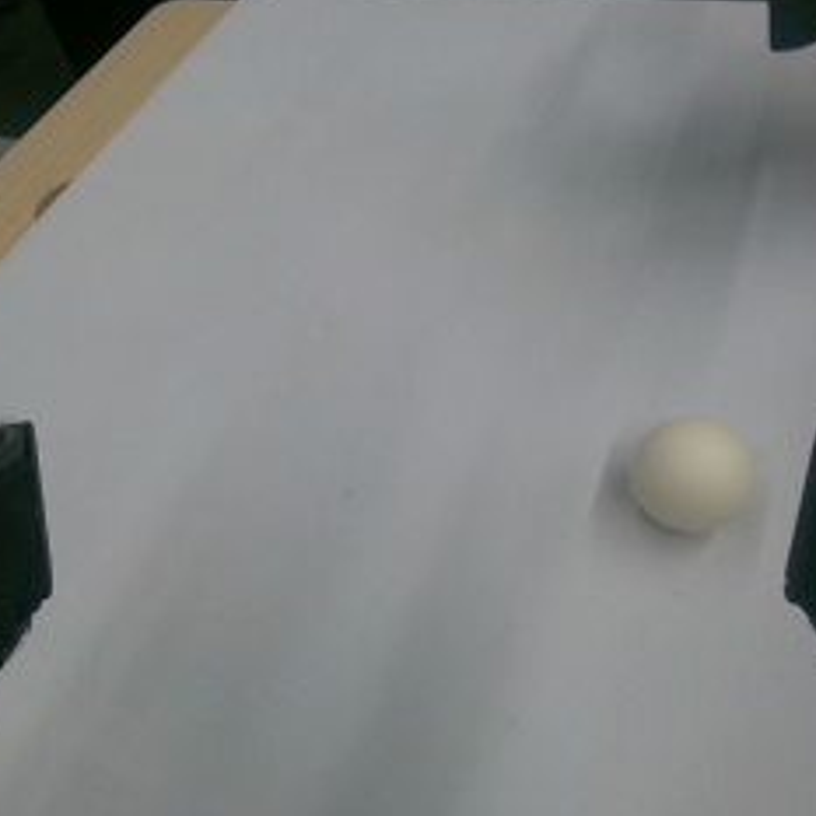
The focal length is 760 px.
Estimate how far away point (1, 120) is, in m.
1.923
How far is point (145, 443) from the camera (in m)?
0.346
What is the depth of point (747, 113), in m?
0.411
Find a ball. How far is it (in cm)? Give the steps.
Pixel: (695, 474)
Edges: (634, 508), (743, 443)
Size in pixels = sqrt((743 - 634)**2 + (508 - 443)**2) = 127 px
Actual size ~ 4.2 cm
Depth = focal length * actual size / size in pixels = 760 * 4.2 / 127 = 25.1 cm
